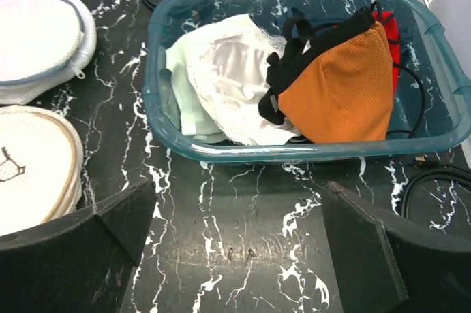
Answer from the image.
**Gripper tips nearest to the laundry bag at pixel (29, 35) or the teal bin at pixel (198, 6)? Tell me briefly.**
The closer one is the teal bin.

